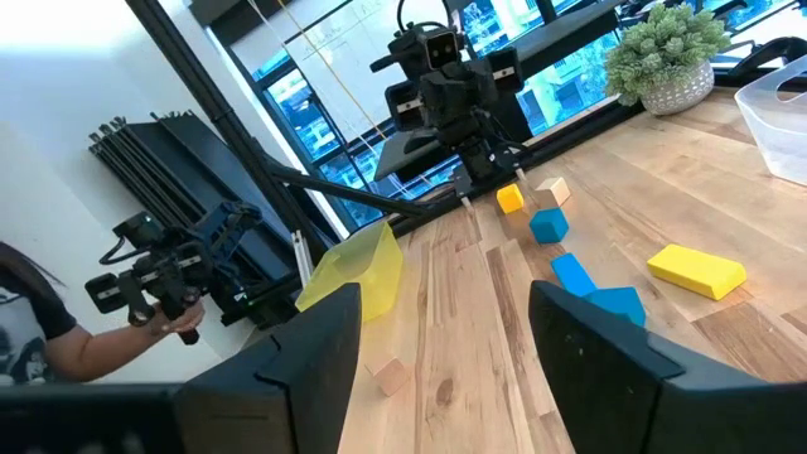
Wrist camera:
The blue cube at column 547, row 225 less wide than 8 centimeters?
Yes.
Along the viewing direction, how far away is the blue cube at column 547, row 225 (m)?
Roughly 0.469 meters.
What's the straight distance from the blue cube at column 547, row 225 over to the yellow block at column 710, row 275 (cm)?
Roughly 18.7 centimeters.
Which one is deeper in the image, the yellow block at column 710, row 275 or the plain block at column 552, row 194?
The plain block.
